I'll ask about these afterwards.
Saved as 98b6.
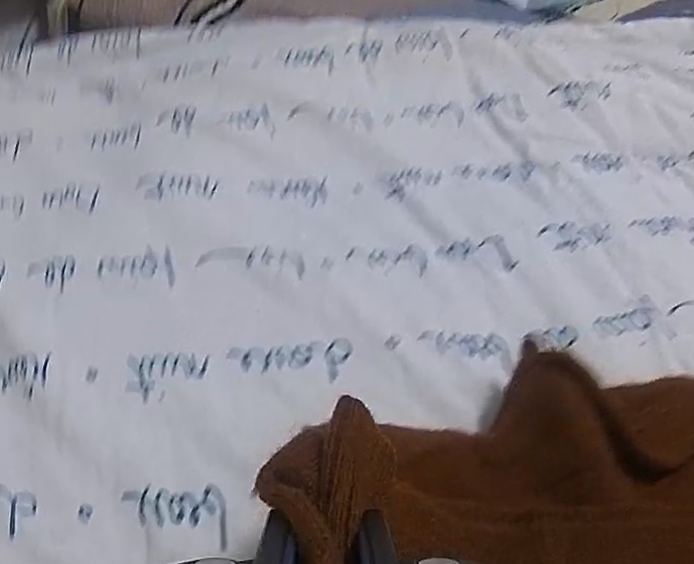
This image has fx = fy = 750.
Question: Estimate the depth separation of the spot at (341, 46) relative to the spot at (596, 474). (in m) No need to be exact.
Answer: 0.26 meters.

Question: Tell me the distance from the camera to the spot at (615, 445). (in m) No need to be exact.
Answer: 0.26 meters.

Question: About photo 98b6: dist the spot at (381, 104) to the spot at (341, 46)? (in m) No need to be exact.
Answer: 0.06 meters.

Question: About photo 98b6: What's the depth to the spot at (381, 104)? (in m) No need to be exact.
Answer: 0.47 meters.

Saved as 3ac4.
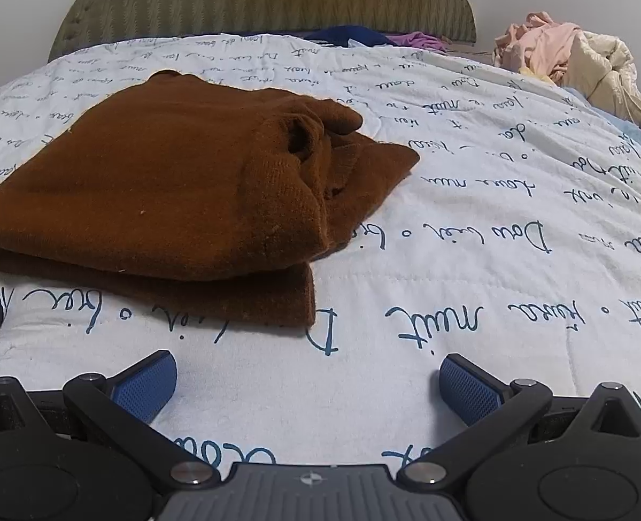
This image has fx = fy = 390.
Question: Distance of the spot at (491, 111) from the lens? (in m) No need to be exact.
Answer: 0.40 meters.

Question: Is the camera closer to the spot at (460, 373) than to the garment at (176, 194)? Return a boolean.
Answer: True

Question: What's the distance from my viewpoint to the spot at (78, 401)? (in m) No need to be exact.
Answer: 0.07 meters.

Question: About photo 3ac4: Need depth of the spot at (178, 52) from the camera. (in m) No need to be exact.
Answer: 0.55 meters.

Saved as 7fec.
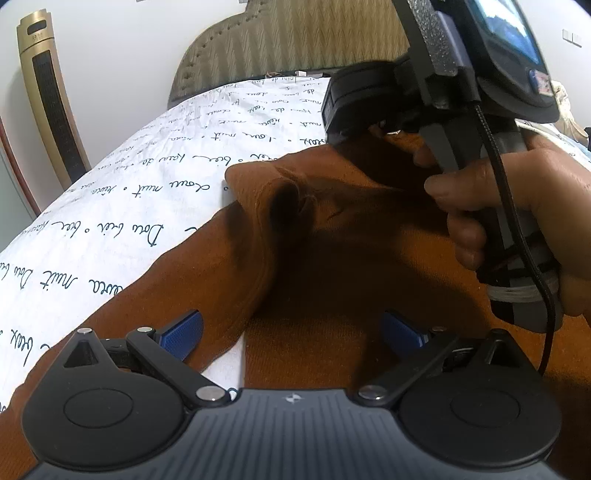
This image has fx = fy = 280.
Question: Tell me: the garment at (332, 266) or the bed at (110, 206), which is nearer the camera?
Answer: The garment.

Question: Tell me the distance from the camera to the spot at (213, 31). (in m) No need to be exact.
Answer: 0.83 meters.

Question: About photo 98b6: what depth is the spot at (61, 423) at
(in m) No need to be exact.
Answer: 0.27 meters.

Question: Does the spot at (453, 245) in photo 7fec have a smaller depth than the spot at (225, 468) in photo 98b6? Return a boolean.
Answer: True

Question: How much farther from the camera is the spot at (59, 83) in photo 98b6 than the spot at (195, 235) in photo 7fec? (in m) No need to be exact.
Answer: 0.27 meters.

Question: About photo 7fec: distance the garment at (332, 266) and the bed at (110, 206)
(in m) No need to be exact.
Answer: 0.23 meters.

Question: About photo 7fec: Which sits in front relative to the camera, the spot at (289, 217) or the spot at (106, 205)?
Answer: The spot at (289, 217).

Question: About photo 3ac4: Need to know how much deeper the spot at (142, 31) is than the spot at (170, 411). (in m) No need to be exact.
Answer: 0.88 meters.

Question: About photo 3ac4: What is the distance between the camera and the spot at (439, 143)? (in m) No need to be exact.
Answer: 0.32 meters.

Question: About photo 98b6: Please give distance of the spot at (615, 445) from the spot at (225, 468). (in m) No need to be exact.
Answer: 0.14 meters.

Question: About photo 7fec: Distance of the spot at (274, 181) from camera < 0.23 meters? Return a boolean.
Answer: True

